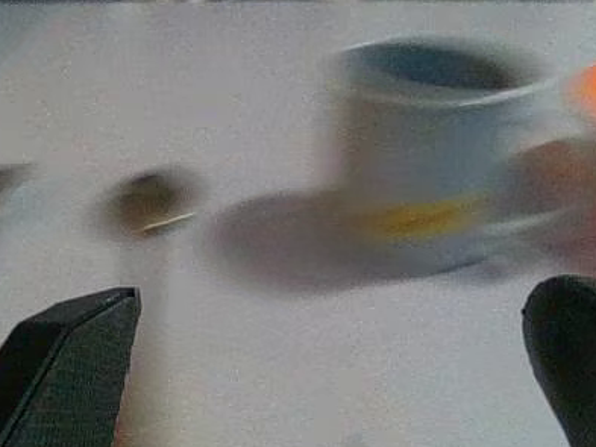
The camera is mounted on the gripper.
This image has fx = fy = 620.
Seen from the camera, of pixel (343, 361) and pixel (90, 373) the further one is pixel (343, 361).
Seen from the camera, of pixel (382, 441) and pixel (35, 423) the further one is pixel (382, 441).
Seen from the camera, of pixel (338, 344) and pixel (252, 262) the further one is pixel (252, 262).
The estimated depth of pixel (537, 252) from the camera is 28 centimeters.
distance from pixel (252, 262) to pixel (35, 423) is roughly 20 centimeters
